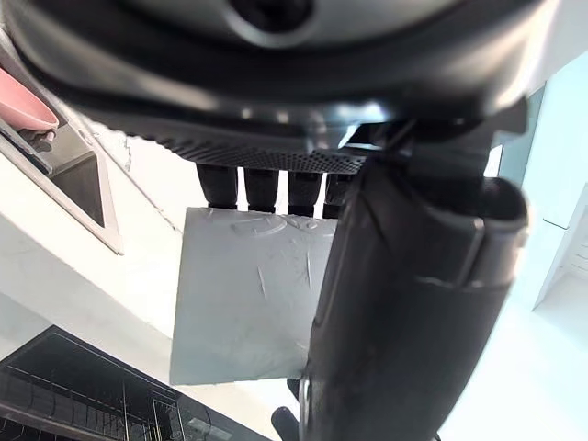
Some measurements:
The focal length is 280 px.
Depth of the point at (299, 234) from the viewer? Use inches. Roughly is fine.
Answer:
5
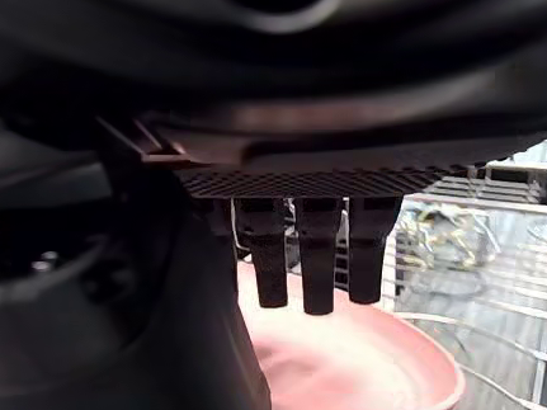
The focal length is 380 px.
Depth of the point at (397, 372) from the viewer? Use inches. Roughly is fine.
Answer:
9
